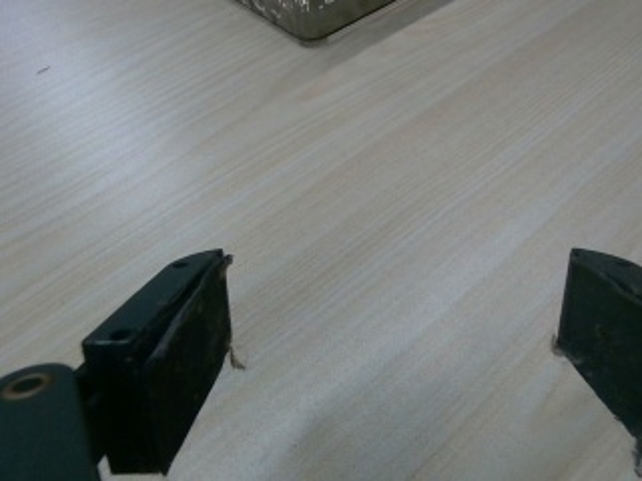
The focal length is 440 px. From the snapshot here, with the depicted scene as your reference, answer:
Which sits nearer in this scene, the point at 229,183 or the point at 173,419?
the point at 173,419

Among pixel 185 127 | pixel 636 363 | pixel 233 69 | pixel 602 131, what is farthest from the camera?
pixel 233 69

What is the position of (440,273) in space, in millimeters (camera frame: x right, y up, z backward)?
(43, -12, -153)

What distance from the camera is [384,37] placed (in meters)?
0.253

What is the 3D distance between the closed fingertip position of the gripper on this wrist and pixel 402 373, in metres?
0.041

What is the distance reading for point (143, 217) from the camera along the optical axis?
195mm

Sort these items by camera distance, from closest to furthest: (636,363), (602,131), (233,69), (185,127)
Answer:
(636,363) → (602,131) → (185,127) → (233,69)

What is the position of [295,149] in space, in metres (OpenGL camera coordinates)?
(-0.011, 0.043, -0.205)

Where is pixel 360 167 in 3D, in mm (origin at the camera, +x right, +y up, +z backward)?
(18, 32, -192)

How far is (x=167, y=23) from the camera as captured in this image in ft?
0.993

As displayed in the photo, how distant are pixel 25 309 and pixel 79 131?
0.108m

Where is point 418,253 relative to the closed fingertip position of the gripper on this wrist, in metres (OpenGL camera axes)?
(0.016, 0.003, -0.047)

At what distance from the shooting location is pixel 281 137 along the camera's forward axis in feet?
0.695

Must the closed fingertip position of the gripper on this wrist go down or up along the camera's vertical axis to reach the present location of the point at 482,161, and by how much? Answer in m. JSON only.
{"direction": "up", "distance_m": 0.042}

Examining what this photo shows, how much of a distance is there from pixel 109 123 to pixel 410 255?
18.0cm

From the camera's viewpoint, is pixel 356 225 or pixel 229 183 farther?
pixel 229 183

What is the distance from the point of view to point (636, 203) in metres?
0.156

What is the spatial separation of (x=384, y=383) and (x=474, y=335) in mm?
33

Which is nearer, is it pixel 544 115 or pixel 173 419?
pixel 173 419

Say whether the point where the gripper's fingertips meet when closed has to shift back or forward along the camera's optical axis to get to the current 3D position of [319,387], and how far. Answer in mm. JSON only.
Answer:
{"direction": "forward", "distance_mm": 25}

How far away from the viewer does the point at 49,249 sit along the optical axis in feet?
0.632

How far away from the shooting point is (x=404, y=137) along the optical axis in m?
0.198

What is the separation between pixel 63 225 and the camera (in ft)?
0.657

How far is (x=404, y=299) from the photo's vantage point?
0.491 ft

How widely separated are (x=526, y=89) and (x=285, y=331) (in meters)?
0.164

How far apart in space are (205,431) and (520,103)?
0.191 metres

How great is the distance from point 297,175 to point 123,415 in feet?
0.457
